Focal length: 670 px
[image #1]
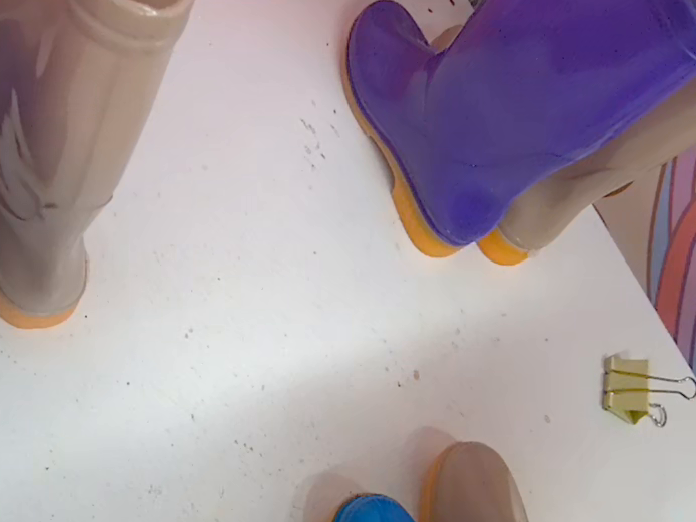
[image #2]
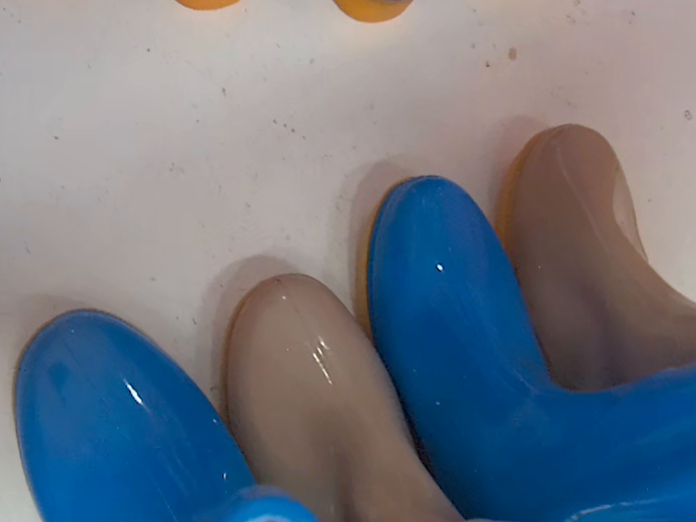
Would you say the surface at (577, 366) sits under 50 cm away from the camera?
yes
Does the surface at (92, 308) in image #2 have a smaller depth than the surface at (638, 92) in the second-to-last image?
yes
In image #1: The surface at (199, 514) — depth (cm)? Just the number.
39.7
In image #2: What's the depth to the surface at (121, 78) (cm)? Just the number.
36.8
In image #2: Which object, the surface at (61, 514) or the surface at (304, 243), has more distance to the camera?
surface at (304, 243)
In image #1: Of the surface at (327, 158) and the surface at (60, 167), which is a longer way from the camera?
surface at (327, 158)
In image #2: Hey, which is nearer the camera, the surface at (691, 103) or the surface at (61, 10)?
surface at (61, 10)
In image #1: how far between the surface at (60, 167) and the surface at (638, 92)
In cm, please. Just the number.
32.6
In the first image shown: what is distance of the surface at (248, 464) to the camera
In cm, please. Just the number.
42.9
